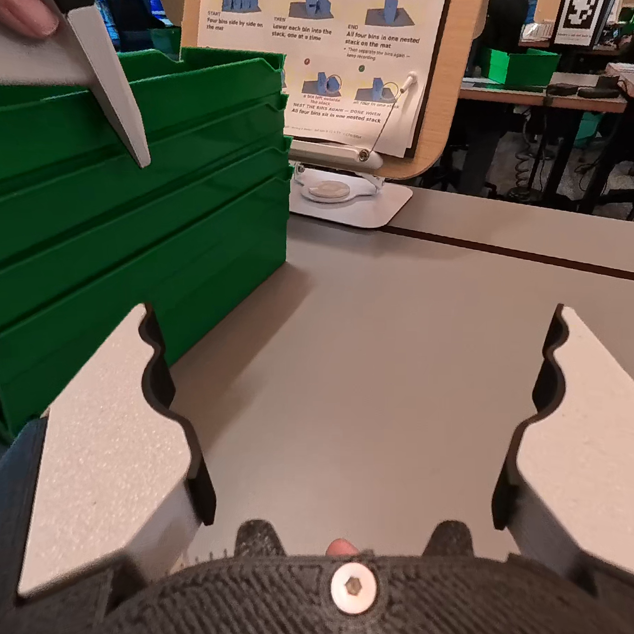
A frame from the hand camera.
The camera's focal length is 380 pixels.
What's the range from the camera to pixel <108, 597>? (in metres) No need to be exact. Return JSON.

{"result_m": 0.05}

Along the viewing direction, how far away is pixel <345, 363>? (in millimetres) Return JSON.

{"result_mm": 307}

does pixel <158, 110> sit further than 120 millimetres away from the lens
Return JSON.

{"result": true}

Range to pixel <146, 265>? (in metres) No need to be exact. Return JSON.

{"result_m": 0.26}

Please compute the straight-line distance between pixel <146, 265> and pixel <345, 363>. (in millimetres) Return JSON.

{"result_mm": 158}

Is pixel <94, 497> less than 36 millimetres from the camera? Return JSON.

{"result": false}

